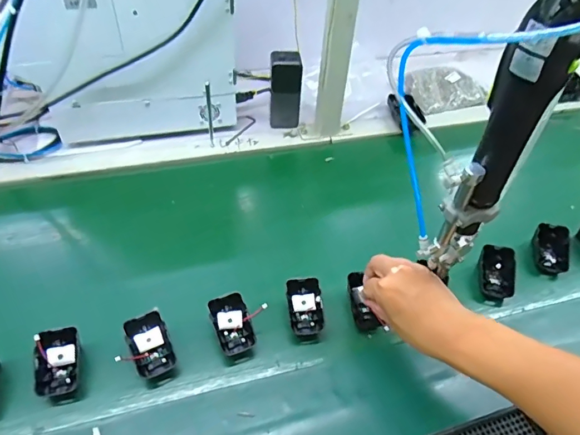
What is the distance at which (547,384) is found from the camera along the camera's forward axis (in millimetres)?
381

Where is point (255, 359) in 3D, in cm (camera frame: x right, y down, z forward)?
(-4.1, 16.8, 52.1)

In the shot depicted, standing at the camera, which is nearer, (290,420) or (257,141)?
(290,420)

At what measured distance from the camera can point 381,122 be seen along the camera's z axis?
852 millimetres

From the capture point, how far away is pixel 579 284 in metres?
0.618

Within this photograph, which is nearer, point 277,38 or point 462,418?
point 462,418

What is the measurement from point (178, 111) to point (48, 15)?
8.94 inches

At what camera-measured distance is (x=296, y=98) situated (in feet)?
2.581

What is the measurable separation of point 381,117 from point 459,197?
0.507 m

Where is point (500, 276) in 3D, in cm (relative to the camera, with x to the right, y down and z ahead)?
(28.4, 7.9, 59.3)

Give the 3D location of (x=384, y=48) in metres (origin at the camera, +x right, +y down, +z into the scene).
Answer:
(0.215, -0.387, 1.002)

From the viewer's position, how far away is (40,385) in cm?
46.3

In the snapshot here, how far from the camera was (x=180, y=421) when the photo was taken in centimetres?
46.0

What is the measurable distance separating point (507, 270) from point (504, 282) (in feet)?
0.060

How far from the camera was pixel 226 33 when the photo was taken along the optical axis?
681mm

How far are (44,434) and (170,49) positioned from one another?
0.534 meters

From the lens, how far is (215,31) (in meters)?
0.674

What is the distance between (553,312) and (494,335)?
0.235 metres

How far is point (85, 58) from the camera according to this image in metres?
0.638

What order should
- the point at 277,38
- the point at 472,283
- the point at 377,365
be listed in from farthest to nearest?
the point at 277,38 > the point at 472,283 > the point at 377,365

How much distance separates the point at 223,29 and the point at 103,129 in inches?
10.13

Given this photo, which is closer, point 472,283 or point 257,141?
point 472,283

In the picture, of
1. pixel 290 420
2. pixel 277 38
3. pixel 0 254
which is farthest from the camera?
pixel 277 38
